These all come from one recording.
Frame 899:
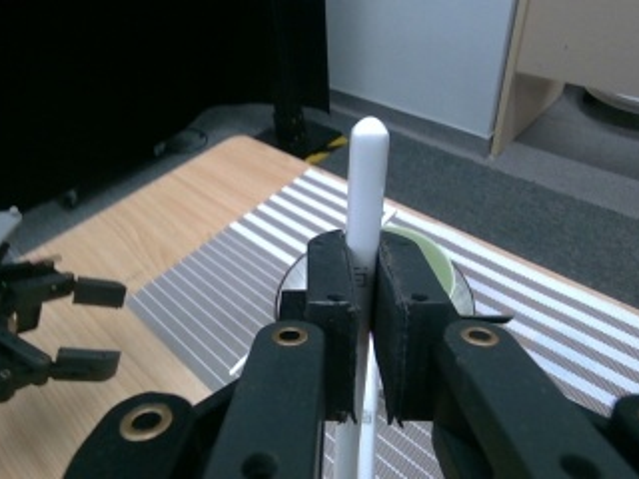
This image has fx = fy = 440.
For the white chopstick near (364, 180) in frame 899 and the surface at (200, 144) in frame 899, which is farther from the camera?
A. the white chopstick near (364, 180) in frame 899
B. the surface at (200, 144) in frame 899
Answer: B
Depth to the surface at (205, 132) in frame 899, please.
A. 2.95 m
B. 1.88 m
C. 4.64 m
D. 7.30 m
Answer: B
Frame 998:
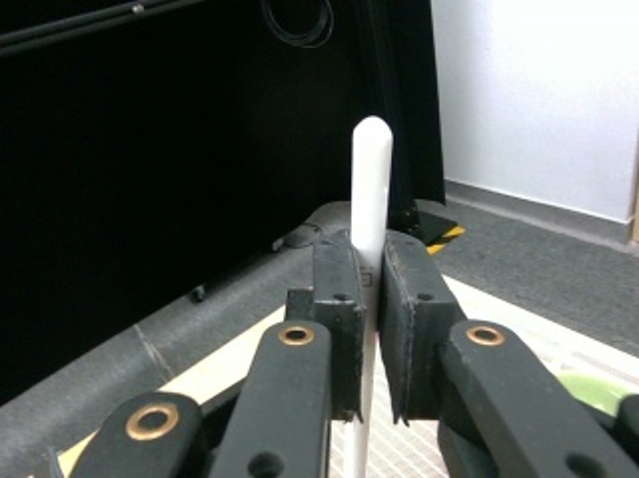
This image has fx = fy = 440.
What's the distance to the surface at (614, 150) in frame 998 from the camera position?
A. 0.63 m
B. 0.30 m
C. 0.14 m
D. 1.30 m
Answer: D
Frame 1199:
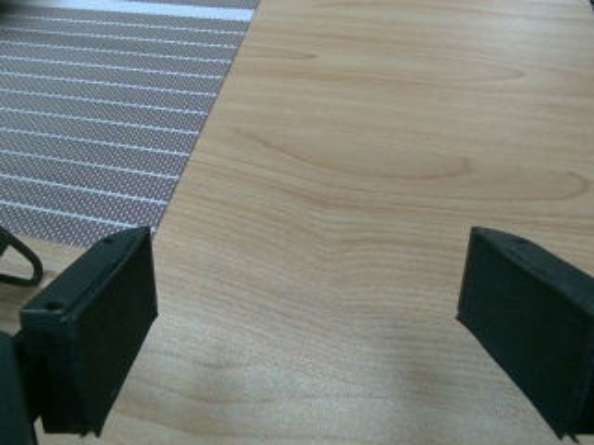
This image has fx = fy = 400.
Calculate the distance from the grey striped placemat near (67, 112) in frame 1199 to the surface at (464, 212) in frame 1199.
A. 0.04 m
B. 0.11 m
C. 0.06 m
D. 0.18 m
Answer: D
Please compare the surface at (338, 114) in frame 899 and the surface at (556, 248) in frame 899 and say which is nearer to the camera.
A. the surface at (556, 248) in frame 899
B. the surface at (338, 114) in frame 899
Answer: A
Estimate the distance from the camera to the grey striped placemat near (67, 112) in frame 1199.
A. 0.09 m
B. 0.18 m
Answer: B
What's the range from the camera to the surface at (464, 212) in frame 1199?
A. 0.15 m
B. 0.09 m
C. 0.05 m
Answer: A
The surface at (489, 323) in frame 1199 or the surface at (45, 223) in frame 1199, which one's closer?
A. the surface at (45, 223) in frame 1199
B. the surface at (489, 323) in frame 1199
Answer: B
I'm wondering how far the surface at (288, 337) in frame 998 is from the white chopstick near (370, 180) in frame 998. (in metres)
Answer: 0.04 m.
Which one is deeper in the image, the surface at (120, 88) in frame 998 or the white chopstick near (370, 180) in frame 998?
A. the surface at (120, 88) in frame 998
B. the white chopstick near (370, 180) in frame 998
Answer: A
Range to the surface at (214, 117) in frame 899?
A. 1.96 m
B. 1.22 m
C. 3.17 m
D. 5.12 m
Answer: A
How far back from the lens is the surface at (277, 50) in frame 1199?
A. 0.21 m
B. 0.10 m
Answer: A
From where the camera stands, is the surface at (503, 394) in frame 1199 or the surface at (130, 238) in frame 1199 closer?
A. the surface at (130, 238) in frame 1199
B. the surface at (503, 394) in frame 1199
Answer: A
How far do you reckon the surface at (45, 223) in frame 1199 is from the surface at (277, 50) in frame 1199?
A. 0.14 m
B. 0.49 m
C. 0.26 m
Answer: A
